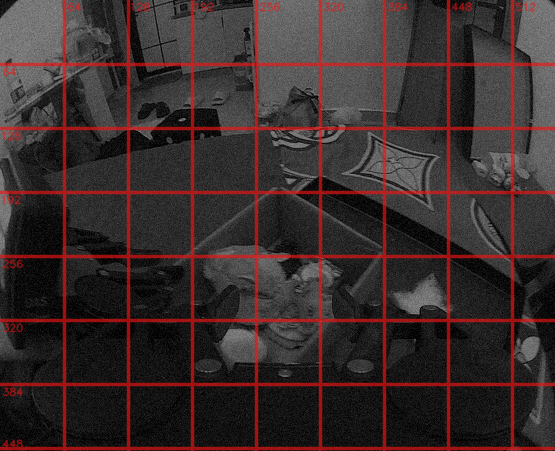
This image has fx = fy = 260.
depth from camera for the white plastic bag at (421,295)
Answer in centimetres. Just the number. 28.8
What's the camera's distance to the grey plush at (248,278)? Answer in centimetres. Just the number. 24.0
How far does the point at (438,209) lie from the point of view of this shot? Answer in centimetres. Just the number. 40.6
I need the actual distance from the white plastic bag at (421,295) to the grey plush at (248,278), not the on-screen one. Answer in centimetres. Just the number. 21.7
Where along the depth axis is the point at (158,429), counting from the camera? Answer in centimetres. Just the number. 3.4
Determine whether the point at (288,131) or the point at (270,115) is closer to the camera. point at (288,131)
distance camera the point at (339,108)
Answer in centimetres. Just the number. 128.8
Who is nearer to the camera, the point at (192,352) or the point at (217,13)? point at (192,352)
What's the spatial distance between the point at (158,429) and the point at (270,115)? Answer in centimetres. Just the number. 138.5
